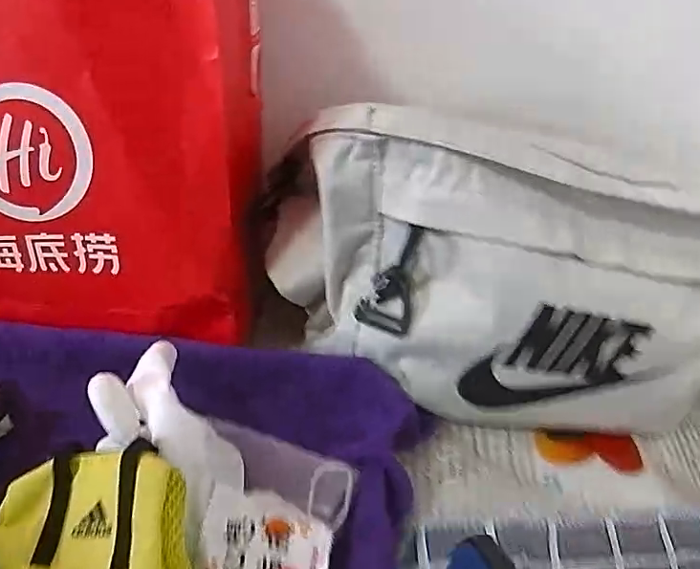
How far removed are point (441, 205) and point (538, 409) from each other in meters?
0.139

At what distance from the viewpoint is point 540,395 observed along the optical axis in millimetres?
339

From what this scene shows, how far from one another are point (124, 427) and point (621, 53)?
16.40 inches

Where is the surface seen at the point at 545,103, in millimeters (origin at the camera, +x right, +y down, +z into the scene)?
(148, -134, 406)

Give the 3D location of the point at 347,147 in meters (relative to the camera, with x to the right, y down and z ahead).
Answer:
(0.001, -0.074, 0.315)

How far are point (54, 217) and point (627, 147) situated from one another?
411 mm

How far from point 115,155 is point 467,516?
0.272 meters

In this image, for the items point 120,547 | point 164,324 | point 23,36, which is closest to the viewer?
point 120,547

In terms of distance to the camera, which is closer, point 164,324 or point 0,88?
point 0,88

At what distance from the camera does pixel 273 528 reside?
252mm

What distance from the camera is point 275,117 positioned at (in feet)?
1.317

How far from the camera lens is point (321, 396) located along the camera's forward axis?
0.331 meters

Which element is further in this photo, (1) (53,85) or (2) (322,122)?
(2) (322,122)

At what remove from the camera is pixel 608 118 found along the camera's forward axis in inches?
16.21

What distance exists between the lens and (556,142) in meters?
0.335

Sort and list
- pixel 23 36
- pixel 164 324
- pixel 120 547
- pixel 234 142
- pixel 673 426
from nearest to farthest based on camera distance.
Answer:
pixel 120 547 < pixel 23 36 < pixel 234 142 < pixel 164 324 < pixel 673 426

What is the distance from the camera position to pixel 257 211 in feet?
1.250

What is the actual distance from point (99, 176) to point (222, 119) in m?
0.074

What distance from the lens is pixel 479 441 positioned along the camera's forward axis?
0.357 metres

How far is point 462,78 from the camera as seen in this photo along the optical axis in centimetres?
39.6

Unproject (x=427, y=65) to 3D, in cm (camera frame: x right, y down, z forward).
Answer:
(5.9, -15.2, 39.0)

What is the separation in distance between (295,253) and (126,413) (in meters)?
0.144

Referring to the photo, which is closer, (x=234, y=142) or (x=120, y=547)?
(x=120, y=547)
